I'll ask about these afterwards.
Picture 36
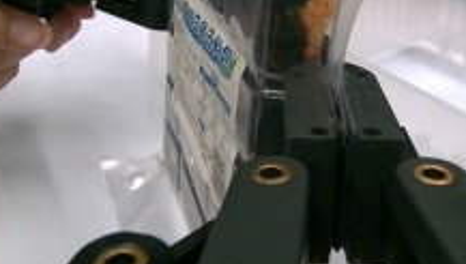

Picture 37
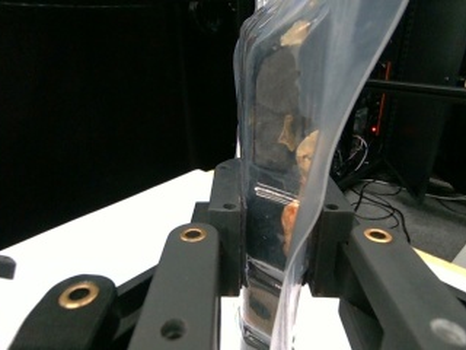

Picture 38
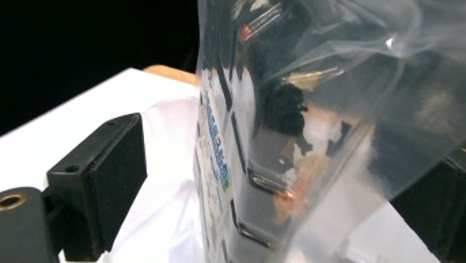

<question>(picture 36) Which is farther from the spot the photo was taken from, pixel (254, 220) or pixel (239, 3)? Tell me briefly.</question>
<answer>Pixel (239, 3), it's more distant.</answer>
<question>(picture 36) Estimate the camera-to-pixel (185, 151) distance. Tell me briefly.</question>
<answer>I'd estimate 22.5 centimeters.</answer>
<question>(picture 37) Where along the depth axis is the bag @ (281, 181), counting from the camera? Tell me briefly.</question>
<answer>8.0 centimeters, roughly.</answer>
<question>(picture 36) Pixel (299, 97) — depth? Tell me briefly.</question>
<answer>Looks like 9.7 centimeters.</answer>
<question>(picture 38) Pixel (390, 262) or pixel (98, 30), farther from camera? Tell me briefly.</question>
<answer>Pixel (98, 30) sits farther back.</answer>
